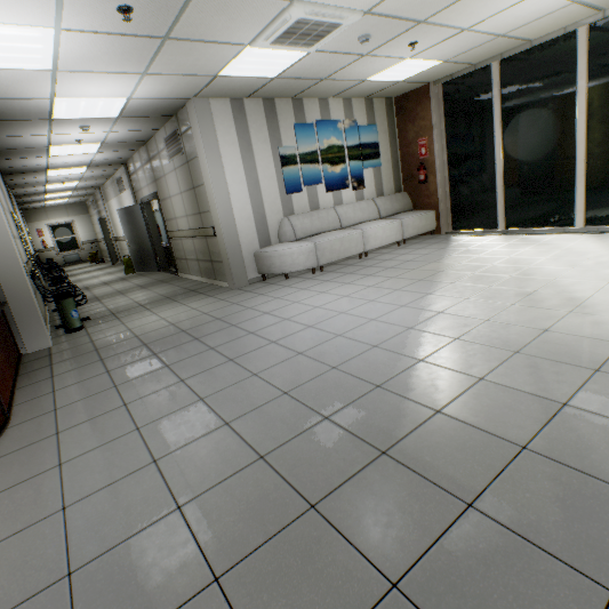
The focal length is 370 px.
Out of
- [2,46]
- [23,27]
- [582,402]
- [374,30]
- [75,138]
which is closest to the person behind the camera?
[582,402]

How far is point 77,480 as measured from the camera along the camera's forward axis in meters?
2.27

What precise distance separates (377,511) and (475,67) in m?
8.19

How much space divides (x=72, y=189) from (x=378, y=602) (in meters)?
16.8

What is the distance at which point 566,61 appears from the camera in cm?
602

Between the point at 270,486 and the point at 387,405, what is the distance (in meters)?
0.94

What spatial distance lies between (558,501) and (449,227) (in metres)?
7.90

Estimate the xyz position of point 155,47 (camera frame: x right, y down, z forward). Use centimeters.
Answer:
(-165, -286, 395)

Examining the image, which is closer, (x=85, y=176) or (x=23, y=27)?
(x=23, y=27)

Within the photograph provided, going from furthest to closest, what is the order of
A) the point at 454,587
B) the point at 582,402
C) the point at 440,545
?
1. the point at 582,402
2. the point at 440,545
3. the point at 454,587

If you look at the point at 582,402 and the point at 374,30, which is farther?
the point at 374,30

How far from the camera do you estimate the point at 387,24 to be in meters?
4.46

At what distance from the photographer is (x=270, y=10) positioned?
3625mm

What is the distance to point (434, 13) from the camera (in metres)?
4.38

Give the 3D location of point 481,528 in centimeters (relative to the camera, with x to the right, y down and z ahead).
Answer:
(72, 92, 154)

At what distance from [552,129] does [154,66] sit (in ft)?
21.7

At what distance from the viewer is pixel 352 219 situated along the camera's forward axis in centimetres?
795

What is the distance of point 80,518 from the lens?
1972 millimetres

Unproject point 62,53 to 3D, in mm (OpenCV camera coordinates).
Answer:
(-2533, -2630, 3699)

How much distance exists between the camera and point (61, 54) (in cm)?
372

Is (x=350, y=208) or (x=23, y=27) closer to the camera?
(x=23, y=27)

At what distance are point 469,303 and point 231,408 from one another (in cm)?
278

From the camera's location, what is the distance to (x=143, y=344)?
15.1 feet
